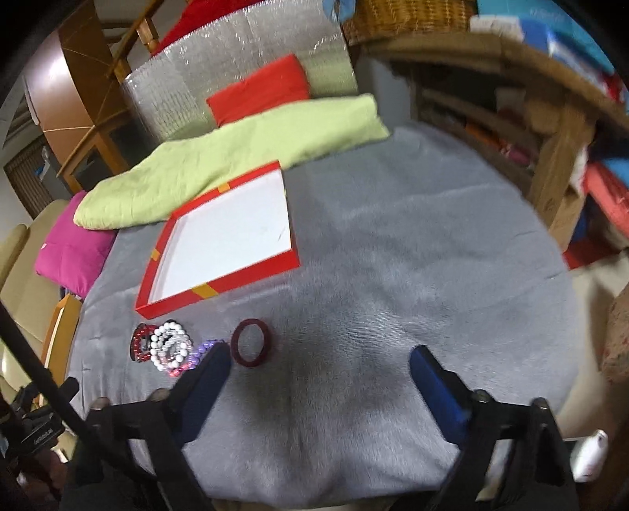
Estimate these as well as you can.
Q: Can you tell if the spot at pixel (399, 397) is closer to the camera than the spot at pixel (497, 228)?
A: Yep
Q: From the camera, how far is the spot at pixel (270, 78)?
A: 27 in
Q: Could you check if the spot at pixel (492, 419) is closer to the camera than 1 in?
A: Nope
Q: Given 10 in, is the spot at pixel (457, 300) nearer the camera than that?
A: Yep
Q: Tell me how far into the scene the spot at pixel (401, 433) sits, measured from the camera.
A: 6 in
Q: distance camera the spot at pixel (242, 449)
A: 7 in
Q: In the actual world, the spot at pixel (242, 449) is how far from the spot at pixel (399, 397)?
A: 6 in
